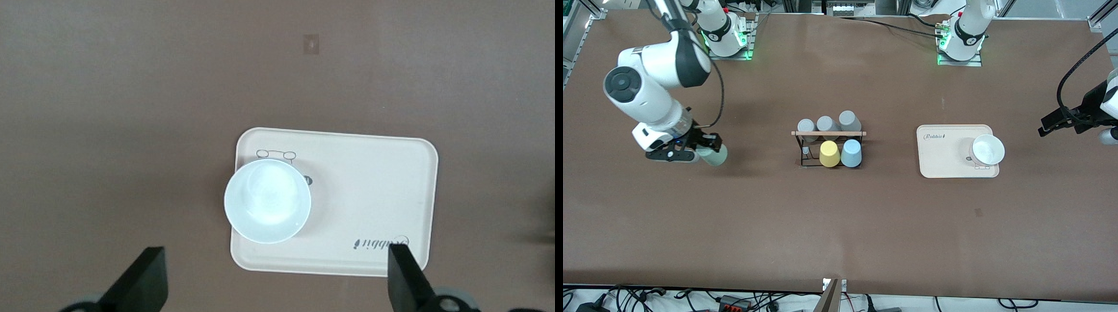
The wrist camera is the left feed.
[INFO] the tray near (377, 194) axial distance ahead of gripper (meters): 0.403
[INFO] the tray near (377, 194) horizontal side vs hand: right
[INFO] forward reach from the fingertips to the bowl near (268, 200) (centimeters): 38.1
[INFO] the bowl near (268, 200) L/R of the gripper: left
